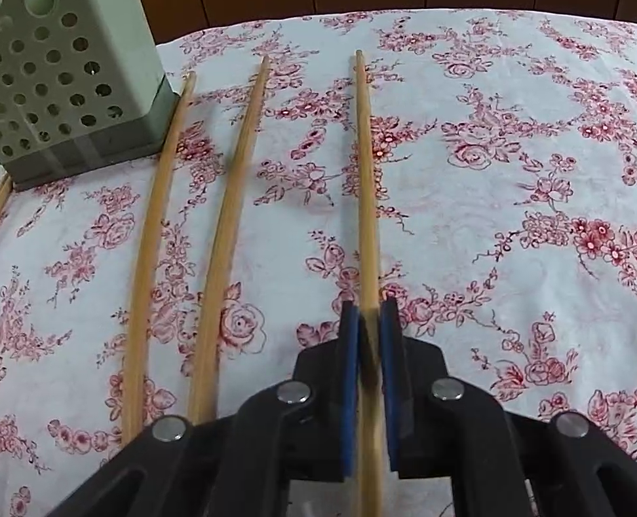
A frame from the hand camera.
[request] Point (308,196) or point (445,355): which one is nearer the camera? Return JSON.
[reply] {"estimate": "point (445,355)"}
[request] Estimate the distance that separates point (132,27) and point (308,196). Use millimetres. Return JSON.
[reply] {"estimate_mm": 131}
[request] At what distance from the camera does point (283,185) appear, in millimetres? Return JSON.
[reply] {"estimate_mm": 175}
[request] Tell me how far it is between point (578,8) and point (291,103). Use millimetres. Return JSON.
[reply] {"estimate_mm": 1521}
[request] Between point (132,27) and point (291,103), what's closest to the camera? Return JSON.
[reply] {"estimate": "point (132,27)"}
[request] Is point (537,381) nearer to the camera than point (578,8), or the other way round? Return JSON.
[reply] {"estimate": "point (537,381)"}
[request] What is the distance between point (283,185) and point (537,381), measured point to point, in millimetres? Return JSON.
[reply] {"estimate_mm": 128}
